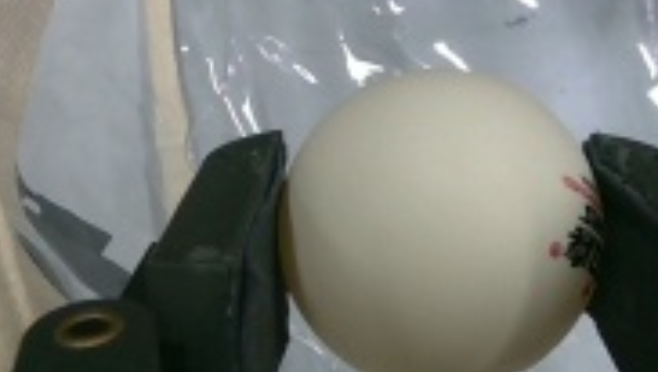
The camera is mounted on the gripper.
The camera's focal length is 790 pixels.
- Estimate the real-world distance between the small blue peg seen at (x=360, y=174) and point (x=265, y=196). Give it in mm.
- I don't see the small blue peg anywhere in the frame.
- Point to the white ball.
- (x=439, y=229)
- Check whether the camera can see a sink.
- no
